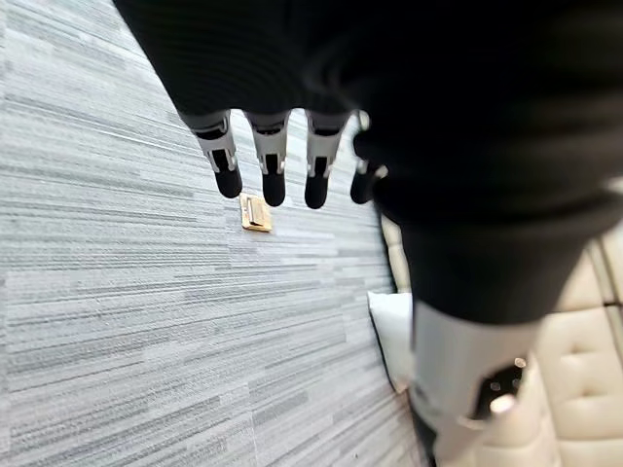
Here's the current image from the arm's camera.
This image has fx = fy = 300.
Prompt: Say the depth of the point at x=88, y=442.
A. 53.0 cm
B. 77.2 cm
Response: A.

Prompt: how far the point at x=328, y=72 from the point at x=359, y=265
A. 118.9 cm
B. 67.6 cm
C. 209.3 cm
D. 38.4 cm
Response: A.

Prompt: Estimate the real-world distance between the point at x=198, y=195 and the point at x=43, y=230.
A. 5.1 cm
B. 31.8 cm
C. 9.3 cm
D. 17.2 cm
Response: B.

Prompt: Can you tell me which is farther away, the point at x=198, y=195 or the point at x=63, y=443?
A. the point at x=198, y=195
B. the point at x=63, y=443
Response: A.

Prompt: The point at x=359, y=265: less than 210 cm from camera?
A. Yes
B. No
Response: A.

